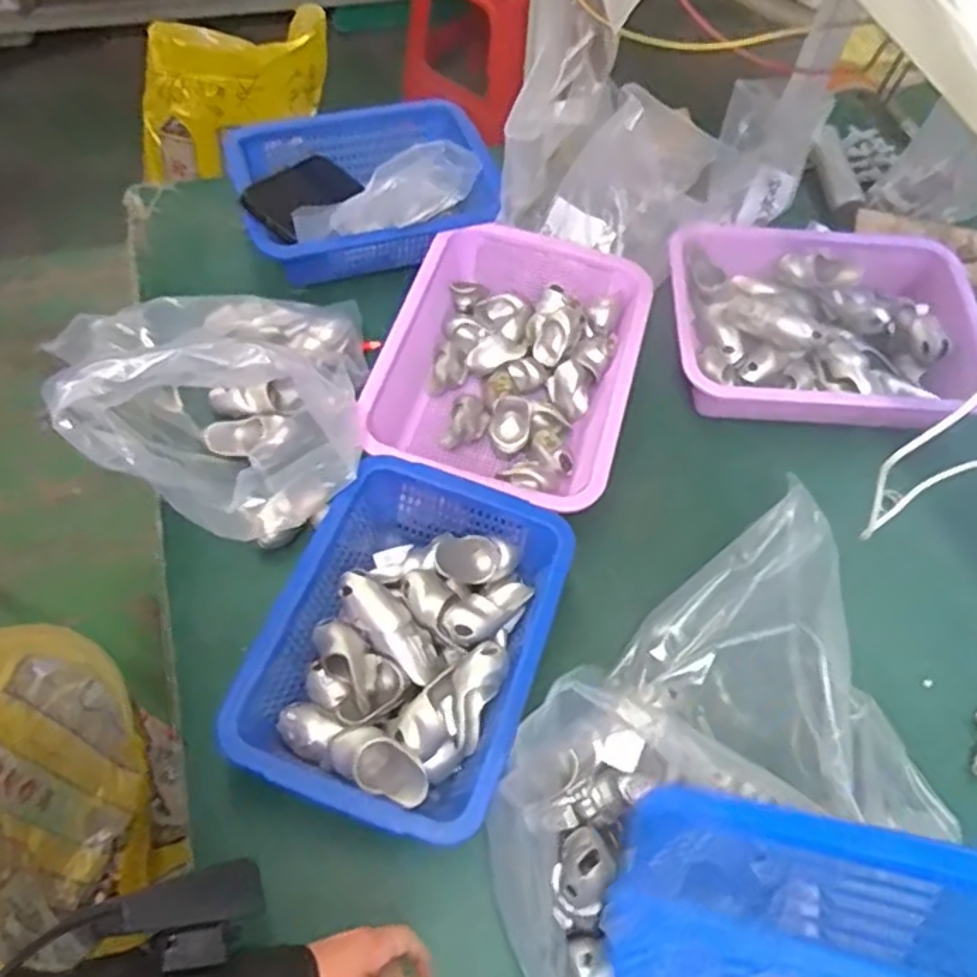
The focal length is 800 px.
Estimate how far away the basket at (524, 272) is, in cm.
77.2
